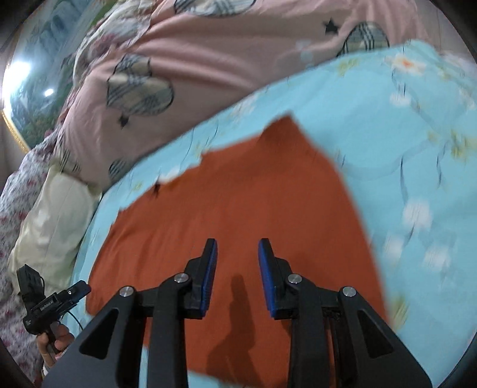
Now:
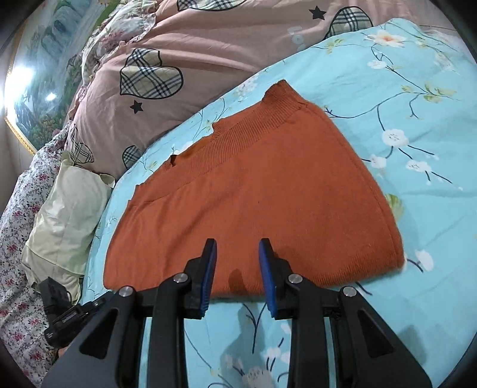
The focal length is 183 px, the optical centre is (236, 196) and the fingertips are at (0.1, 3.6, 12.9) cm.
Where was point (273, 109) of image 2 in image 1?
[273, 146]
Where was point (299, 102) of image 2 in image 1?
[306, 141]
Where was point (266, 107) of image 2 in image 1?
[264, 144]
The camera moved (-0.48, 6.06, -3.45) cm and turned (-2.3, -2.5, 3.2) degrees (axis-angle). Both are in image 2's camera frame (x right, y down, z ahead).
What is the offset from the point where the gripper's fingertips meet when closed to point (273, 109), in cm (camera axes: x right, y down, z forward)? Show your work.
Match in image 1: (273, 146)
Lens distortion: too large to triangulate
Estimated depth ≈ 23.7 cm
Right of the camera ≈ 5.3 cm
Down from the camera ≈ -12.4 cm
From the fingertips = (right, down, depth) - fingertips = (5.3, -12.4, 23.7) - (0.1, 3.6, 12.9) = (5.2, -16.0, 10.8) cm
Between the fingers? no
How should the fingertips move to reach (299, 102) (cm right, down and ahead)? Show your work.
Match in image 1: (306, 141)
Lens distortion: too large to triangulate
Estimated depth ≈ 21.3 cm
Right of the camera ≈ 8.5 cm
Down from the camera ≈ -12.7 cm
From the fingertips = (right, down, depth) - fingertips = (8.5, -12.7, 21.3) - (0.1, 3.6, 12.9) = (8.4, -16.3, 8.4) cm
Between the fingers? no
